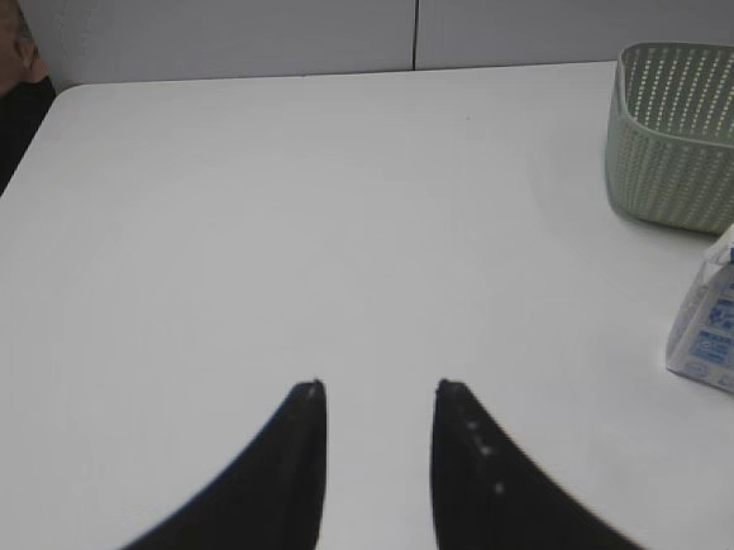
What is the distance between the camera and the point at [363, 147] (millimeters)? 560 mm
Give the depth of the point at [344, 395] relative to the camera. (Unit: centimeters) 38 cm
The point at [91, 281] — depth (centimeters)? 45 cm
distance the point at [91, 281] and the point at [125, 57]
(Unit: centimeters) 30 cm
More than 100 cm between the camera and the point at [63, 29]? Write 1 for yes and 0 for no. 0
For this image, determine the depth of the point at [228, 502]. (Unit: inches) 3 in
